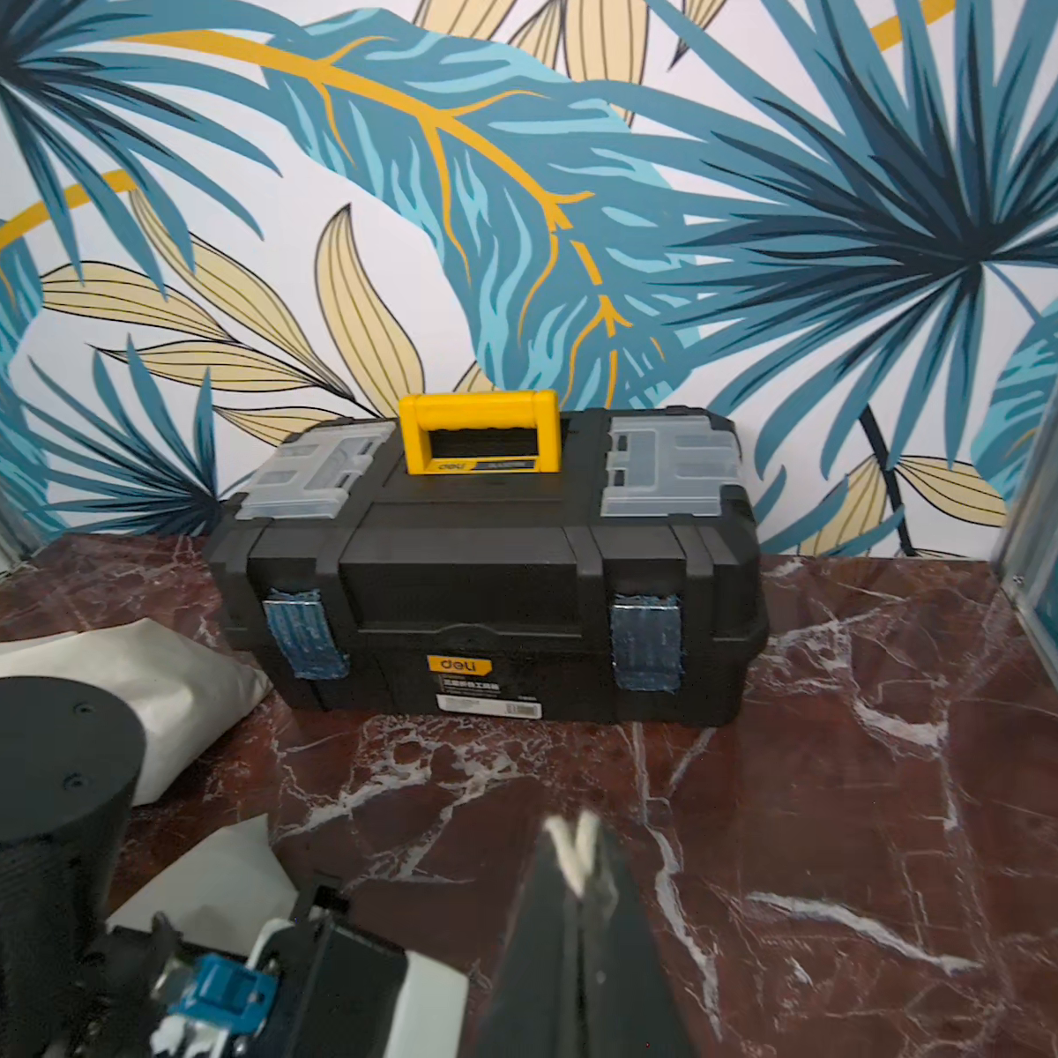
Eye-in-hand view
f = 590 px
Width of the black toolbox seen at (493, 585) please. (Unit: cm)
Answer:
24.0
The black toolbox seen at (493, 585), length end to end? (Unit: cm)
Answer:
39.1
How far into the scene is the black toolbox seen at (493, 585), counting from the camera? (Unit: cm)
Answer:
41.1
